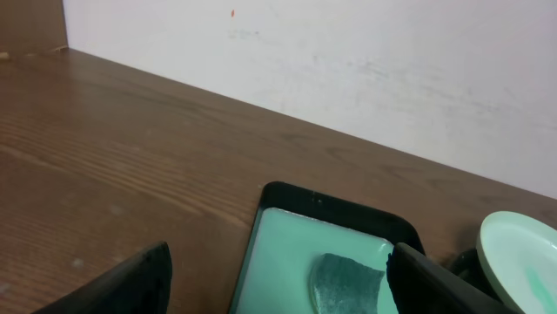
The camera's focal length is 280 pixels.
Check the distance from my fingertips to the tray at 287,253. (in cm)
The tray at 287,253 is 21.4 cm away.
